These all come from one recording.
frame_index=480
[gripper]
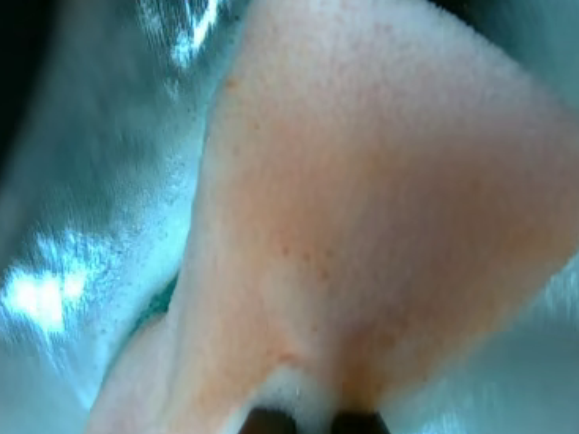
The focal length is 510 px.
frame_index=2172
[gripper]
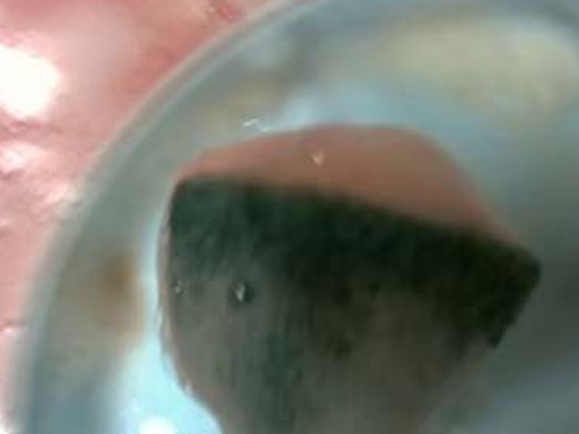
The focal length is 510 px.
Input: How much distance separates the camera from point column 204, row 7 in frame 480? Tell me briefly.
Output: Close to 0.088 meters.
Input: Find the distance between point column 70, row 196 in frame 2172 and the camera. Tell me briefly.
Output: Roughly 0.113 meters from the viewpoint.
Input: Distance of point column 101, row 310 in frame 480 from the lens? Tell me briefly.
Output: Looks like 0.108 meters.
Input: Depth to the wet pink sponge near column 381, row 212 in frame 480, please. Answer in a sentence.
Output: The camera is 0.096 meters from the wet pink sponge near column 381, row 212 in frame 480.
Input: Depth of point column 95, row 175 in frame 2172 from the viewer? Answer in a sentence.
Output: The camera is 0.112 meters from point column 95, row 175 in frame 2172.
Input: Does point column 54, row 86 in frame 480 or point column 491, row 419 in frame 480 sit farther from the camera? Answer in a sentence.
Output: Point column 491, row 419 in frame 480, it's more distant.
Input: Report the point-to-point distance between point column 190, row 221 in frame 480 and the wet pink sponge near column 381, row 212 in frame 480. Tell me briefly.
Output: Around 0.037 meters.
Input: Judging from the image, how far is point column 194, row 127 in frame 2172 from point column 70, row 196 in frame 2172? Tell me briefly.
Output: approx 0.031 meters
